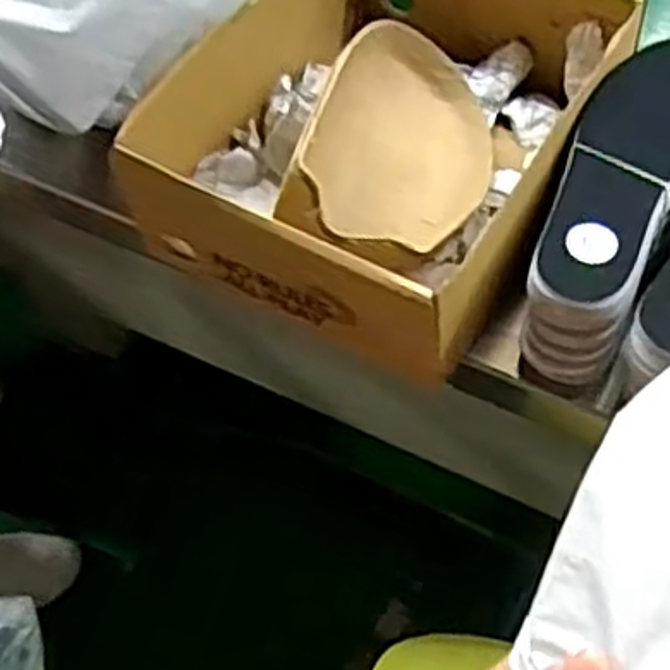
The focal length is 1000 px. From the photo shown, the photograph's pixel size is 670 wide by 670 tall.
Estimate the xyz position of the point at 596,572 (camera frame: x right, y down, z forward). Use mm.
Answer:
(78, 70, 285)

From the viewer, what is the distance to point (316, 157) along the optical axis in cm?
66.1

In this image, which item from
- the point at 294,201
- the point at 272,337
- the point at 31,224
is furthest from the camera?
the point at 31,224

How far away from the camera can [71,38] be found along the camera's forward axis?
57.1cm

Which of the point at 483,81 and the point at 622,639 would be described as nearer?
the point at 622,639

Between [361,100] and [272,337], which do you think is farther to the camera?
[272,337]

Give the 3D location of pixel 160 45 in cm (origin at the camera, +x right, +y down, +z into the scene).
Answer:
(-9.7, -16.2, 60.7)

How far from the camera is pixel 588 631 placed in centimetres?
27.8

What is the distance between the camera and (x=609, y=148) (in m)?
0.577

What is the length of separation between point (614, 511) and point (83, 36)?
1.352 feet

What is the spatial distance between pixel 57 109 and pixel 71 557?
88.5 cm

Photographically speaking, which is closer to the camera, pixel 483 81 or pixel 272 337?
pixel 483 81

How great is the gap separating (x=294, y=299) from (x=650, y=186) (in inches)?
8.39

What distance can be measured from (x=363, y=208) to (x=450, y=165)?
78 millimetres

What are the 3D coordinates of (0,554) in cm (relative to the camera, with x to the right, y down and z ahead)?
(-42.3, 28.1, 129.6)

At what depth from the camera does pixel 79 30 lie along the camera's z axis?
570mm

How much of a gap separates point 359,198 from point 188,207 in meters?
0.114

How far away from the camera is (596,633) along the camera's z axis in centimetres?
27.5

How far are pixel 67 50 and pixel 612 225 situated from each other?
0.307 meters

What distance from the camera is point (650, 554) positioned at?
0.894 ft

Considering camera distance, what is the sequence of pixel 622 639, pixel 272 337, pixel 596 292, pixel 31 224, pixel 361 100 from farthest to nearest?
pixel 31 224
pixel 272 337
pixel 361 100
pixel 596 292
pixel 622 639

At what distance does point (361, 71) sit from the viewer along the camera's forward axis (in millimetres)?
696

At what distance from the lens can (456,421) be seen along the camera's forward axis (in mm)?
934
